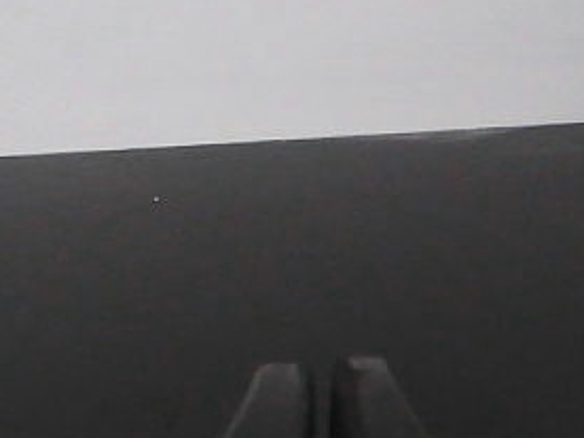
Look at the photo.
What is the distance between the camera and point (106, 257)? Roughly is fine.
677 millimeters
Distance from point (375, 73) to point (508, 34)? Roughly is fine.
116 millimeters
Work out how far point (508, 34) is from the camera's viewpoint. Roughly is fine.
868 millimeters
